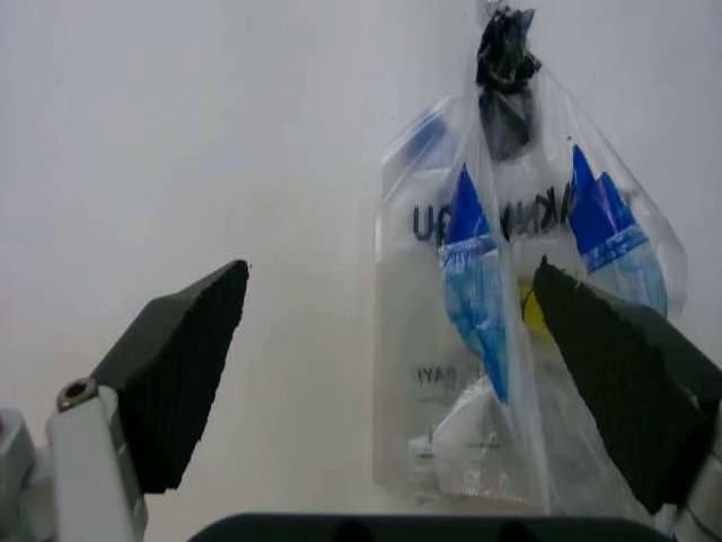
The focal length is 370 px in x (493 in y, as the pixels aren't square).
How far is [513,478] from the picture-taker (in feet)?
1.444

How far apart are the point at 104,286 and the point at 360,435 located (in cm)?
33.8

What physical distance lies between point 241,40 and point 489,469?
0.472m

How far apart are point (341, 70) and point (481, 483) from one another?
0.406 m

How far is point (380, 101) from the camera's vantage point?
431 millimetres

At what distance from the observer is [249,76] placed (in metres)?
0.410

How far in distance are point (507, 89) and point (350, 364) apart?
12.06 inches

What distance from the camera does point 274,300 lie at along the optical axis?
0.445 metres

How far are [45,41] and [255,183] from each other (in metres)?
0.238

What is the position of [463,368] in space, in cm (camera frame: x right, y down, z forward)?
(12.7, 8.8, 44.2)

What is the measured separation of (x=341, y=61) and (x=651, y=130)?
0.415m

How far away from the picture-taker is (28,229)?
0.402 m

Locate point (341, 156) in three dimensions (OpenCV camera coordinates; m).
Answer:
(-0.020, -0.103, 0.433)

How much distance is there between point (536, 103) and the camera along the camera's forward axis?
0.456 m

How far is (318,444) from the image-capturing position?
47.6 cm

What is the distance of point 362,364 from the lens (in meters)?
0.468

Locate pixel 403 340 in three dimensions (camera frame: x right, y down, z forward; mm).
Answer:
(53, 60, 429)

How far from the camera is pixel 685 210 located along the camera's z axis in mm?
500
